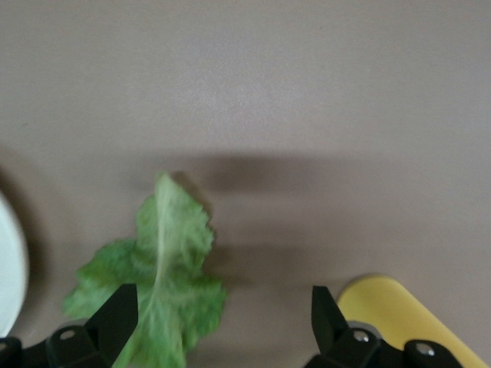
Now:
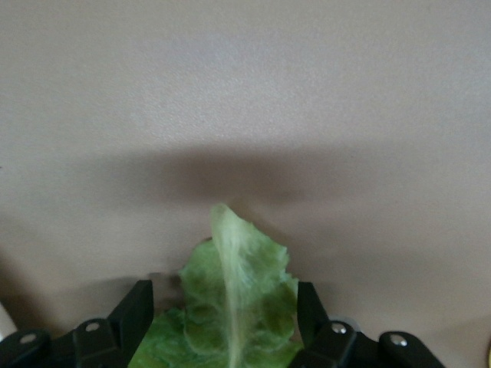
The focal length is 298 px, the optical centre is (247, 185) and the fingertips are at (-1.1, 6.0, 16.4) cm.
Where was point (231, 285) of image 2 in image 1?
[161, 223]
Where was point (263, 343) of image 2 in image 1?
[182, 268]
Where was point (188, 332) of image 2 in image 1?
[134, 254]
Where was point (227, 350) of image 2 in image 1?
[157, 268]
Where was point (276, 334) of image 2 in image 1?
[191, 263]
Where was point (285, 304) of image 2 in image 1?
[201, 246]
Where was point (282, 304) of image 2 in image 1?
[199, 246]
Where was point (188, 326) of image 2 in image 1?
[136, 251]
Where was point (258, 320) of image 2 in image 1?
[180, 251]
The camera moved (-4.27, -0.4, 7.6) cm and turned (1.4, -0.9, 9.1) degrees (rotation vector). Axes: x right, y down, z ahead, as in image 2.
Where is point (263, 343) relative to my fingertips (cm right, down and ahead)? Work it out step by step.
Same point in image 1: (182, 268)
Lens distortion: small
Corrected for the turn = (182, 268) rotated by (-1.4, 0.9, -9.1) degrees = (201, 285)
Parallax in x = 201 - 263 = -62 px
Pixels from centre = 201 - 247 = -46 px
Depth = (focal length × move right - pixels from centre × move ahead) / parallax = (298 × (-4.27) - (-46) × 7.6) / (-62) = (-1272.46 - (-349.6)) / (-62) = -922.86 / (-62) = 14.9 cm
Right of the camera = (x - centre x) × depth / focal length = (263 - 247) × 14.9 / 298 = 0.8 cm
Down from the camera = (y - centre y) × depth / focal length = (343 - 185) × 14.9 / 298 = 7.9 cm
From the fingertips = (right, down, depth) - fingertips = (0.8, 7.9, 14.9) - (-1.1, 6.0, 16.4) = (1.9, 1.9, -1.5) cm
If I closed now, would that point be between the fingertips? maybe
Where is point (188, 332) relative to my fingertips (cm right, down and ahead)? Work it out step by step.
Same point in image 1: (134, 254)
Lens distortion: small
Corrected for the turn = (134, 254) rotated by (-1.4, 0.9, -9.1) degrees = (151, 278)
Parallax in y = 278 - 332 = -54 px
Pixels from centre = 278 - 185 = 93 px
Depth = (focal length × move down - pixels from centre × move ahead) / parallax = (298 × (-0.4) - 93 × 7.6) / (-54) = (-119.2 - 706.8) / (-54) = -826 / (-54) = 15.3 cm
Right of the camera = (x - centre x) × depth / focal length = (188 - 247) × 15.3 / 298 = -3.0 cm
Down from the camera = (y - centre y) × depth / focal length = (332 - 185) × 15.3 / 298 = 7.5 cm
From the fingertips = (right, down, depth) - fingertips = (-3.0, 7.5, 15.3) - (-1.1, 6.0, 16.4) = (-1.9, 1.5, -1.1) cm
If I closed now, would that point be between the fingertips? maybe
